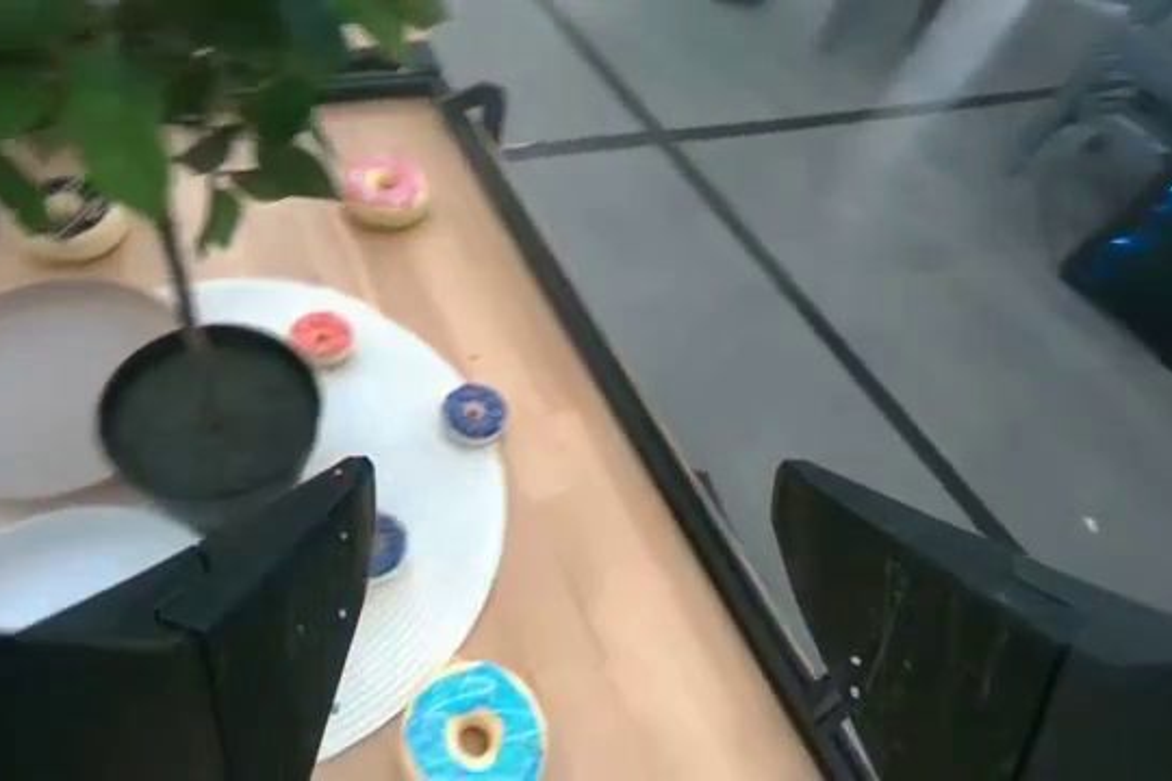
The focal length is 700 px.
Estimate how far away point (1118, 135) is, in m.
2.842
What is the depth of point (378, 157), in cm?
70.9
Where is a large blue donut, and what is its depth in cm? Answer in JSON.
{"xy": [467, 734], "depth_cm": 39.0}
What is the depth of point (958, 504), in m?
1.852
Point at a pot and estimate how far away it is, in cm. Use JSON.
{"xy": [211, 434], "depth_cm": 39.9}
